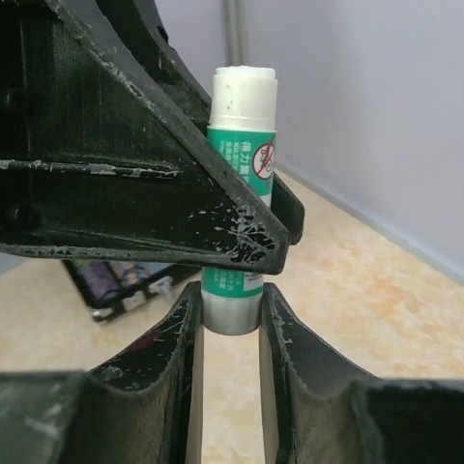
the small white cap at (x=245, y=84) depth (from camera): 4.2 inches
the small white cap at (x=245, y=84) real width: 0.7 inches
